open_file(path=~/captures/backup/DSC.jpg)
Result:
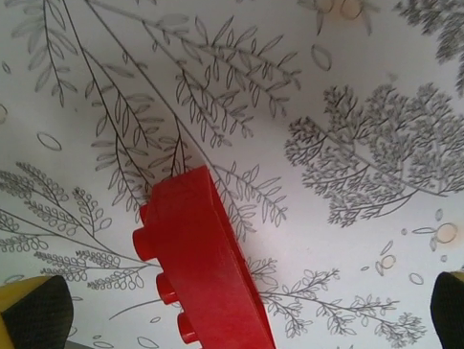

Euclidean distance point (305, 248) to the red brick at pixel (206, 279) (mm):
51
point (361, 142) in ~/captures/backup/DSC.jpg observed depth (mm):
129
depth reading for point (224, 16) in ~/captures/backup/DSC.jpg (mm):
110
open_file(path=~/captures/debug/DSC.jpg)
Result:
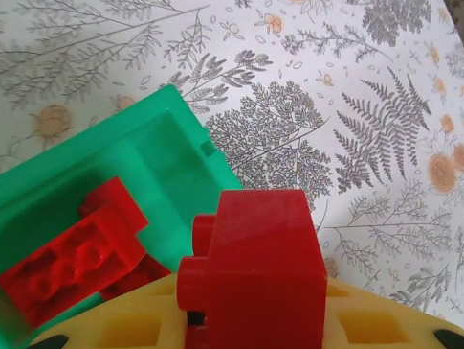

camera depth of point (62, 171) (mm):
148
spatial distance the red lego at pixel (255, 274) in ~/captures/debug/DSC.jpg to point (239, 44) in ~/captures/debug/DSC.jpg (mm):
253
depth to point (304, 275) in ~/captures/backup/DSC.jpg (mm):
145
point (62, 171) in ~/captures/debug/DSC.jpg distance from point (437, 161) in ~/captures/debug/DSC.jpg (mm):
353
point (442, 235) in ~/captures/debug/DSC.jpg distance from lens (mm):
354
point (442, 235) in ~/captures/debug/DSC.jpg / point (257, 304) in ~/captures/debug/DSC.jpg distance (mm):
354
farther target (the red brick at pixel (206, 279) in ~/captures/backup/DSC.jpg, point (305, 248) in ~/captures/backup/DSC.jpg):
point (305, 248) in ~/captures/backup/DSC.jpg
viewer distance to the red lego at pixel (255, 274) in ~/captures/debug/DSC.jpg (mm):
62
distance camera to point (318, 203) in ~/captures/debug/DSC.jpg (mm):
297
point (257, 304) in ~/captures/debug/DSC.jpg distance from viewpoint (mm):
63
